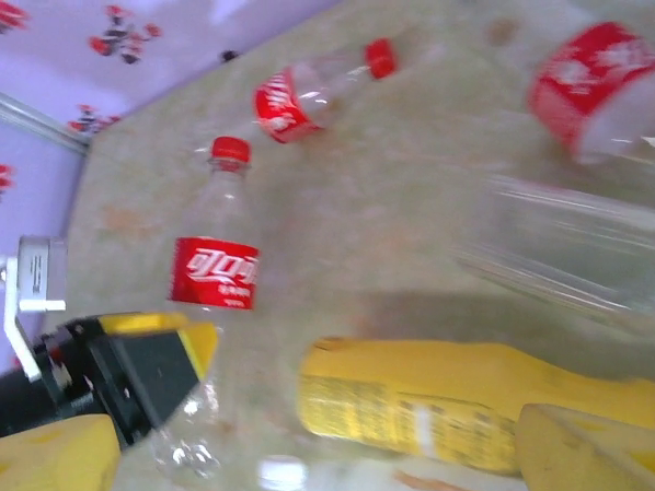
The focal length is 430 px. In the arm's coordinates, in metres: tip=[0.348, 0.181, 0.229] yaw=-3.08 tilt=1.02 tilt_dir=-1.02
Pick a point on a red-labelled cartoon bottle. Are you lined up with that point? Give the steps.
Red-labelled cartoon bottle: pixel (215, 257)
Spot straight below the gripper: (506, 436)
Error right in the image: about -0.149 m
Error up in the image: about 0.116 m
Image right, in the arm's axes = (cos(yaw), sin(yaw)) = (cos(-3.08), sin(-3.08)) = (-0.998, -0.062)
Image up, in the arm's axes = (-sin(yaw), cos(yaw)) = (0.062, -0.998)
Move = error right * image right + error up * image up = -0.149 * (-0.998, -0.062) + 0.116 * (0.062, -0.998) = (0.156, -0.107) m
Goal = tip + move = (0.348, 0.181) + (0.156, -0.107) = (0.504, 0.074) m
Length of the move = sqrt(0.156^2 + (-0.107)^2) = 0.189 m
Lined up (within 0.02 m)? 0.189 >= 0.02, so no
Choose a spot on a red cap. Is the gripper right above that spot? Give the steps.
Red cap: pixel (381, 57)
Spot straight below the gripper: (506, 436)
Error right in the image: about -0.043 m
Error up in the image: about 0.288 m
Image right, in the arm's axes = (cos(yaw), sin(yaw)) = (cos(-3.08), sin(-3.08)) = (-0.998, -0.062)
Image up, in the arm's axes = (-sin(yaw), cos(yaw)) = (0.062, -0.998)
Move = error right * image right + error up * image up = -0.043 * (-0.998, -0.062) + 0.288 * (0.062, -0.998) = (0.061, -0.285) m
Goal = tip + move = (0.348, 0.181) + (0.061, -0.285) = (0.409, -0.104) m
Length of the move = sqrt(0.061^2 + (-0.285)^2) = 0.291 m
Lined up (within 0.02 m)? 0.291 >= 0.02, so no
